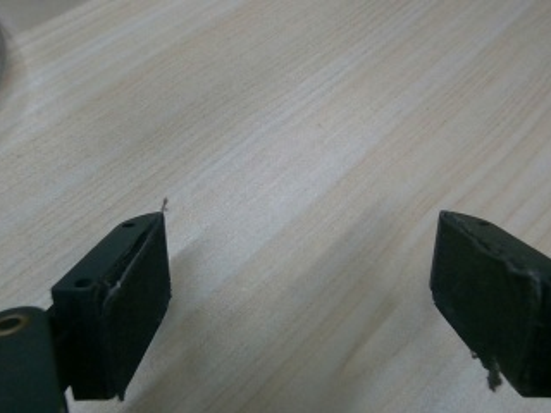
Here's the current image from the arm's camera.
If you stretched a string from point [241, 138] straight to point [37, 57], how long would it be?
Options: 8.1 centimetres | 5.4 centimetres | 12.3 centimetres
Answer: 8.1 centimetres
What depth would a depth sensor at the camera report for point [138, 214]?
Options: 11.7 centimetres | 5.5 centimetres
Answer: 11.7 centimetres
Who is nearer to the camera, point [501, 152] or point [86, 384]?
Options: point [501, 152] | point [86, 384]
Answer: point [86, 384]
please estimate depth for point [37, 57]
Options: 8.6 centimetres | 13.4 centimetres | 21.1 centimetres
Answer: 13.4 centimetres
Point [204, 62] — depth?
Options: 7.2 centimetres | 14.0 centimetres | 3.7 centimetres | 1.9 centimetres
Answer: 14.0 centimetres
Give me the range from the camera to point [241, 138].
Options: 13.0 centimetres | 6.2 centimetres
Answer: 13.0 centimetres
